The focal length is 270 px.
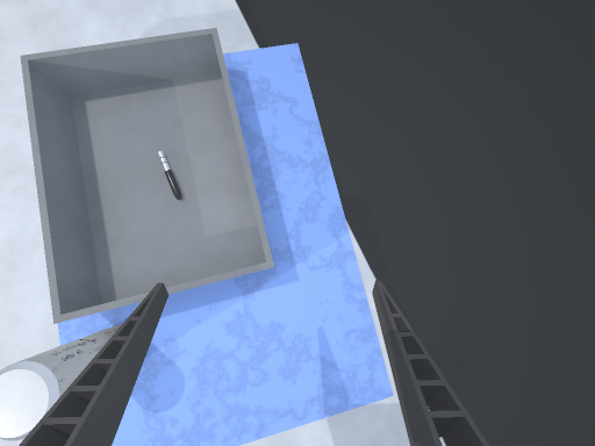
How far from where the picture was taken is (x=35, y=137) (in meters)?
0.29

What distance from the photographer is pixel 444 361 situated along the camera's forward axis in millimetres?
1088

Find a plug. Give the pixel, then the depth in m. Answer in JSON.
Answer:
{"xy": [170, 177], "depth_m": 0.348}

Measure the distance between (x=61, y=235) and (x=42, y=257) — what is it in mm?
83

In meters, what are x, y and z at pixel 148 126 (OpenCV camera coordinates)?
(-0.204, -0.132, 0.367)

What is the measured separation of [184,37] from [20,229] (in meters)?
0.31

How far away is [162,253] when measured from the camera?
1.121 feet

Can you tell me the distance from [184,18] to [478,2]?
170.7cm

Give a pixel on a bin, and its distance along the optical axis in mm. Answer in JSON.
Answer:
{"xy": [122, 175], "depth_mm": 353}

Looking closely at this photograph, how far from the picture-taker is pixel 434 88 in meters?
1.29

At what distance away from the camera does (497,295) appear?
3.781 ft

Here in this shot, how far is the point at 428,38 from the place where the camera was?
1.33 meters

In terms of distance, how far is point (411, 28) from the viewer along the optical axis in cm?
133.4

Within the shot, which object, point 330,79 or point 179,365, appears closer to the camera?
point 179,365

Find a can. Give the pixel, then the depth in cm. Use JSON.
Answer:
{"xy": [43, 382], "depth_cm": 19.5}

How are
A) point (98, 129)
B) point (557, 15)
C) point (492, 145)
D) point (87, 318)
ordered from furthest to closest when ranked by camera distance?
point (557, 15), point (492, 145), point (98, 129), point (87, 318)

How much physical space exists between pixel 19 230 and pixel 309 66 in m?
1.24

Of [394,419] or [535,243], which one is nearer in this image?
[394,419]

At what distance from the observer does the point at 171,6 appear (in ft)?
1.32

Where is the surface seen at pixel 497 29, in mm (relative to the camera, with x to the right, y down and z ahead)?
(1029, -993, 1380)
